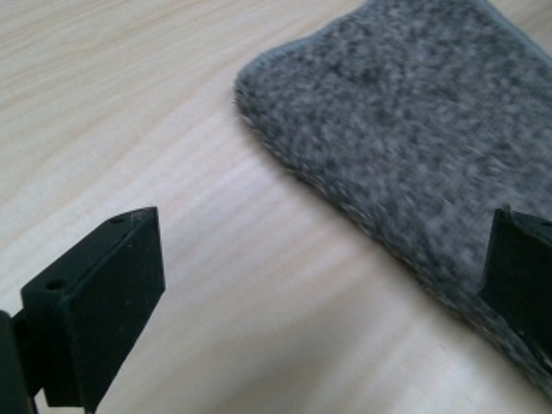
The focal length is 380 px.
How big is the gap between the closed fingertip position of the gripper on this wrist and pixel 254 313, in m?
0.05

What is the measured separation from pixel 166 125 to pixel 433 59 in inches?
5.29

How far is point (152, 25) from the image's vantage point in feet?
0.64

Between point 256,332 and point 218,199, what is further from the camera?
point 218,199

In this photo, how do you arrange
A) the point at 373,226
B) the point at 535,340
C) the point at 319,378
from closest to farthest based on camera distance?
1. the point at 535,340
2. the point at 319,378
3. the point at 373,226

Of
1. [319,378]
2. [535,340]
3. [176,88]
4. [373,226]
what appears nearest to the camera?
[535,340]

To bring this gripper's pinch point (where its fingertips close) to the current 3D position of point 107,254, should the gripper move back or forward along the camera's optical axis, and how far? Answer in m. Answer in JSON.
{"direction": "back", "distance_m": 0.040}

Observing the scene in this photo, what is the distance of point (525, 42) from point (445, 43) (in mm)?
49

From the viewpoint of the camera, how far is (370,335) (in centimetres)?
13.7

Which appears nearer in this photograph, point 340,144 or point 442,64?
point 340,144

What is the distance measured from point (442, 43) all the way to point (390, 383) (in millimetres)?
164

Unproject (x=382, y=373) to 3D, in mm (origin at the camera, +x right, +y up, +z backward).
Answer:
(38, -59, -132)

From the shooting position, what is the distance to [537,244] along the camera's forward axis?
0.08m

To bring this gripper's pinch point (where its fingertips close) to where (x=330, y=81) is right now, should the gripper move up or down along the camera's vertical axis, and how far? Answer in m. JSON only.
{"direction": "up", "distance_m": 0.065}

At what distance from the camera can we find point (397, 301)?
0.14 meters

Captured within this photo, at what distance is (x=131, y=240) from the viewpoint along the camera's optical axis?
8.0 centimetres

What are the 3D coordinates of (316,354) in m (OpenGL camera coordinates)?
(0.015, -0.053, -0.133)

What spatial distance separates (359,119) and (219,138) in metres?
0.06

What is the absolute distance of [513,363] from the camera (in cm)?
13.6

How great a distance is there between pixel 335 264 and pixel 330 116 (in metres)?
0.07

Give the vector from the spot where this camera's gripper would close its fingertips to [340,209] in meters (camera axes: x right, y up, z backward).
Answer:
(0.014, 0.006, -0.045)

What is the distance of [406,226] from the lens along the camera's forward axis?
14.9 cm

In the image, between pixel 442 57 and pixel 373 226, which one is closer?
pixel 373 226

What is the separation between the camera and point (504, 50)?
0.629ft

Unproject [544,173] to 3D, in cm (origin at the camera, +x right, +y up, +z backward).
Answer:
(12.8, 1.6, -17.2)

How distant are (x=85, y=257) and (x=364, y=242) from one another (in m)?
0.11

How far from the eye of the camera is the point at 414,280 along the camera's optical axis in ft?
0.48
